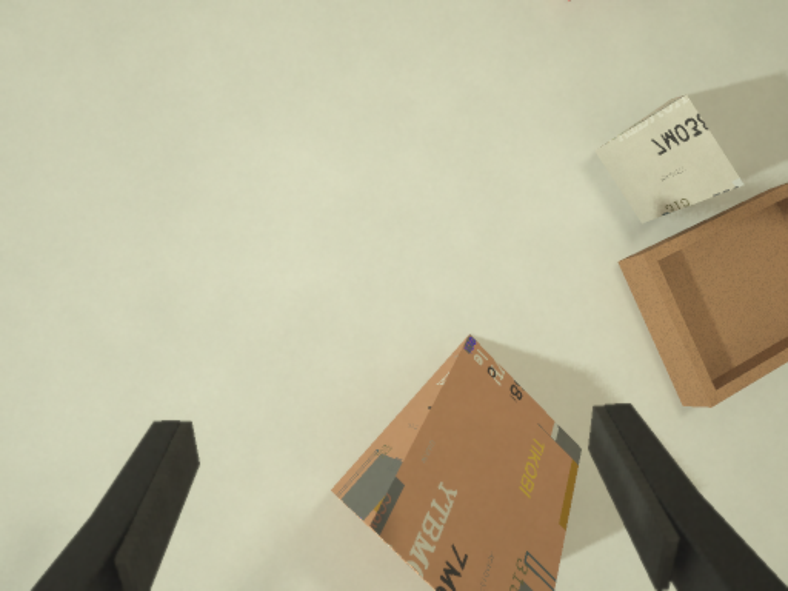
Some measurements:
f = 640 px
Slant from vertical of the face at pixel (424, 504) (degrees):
52
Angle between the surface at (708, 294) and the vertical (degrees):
90
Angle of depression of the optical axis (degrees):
73
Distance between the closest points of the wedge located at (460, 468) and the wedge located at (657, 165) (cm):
11.4
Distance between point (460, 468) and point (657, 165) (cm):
17.7
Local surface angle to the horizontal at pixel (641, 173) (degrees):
90
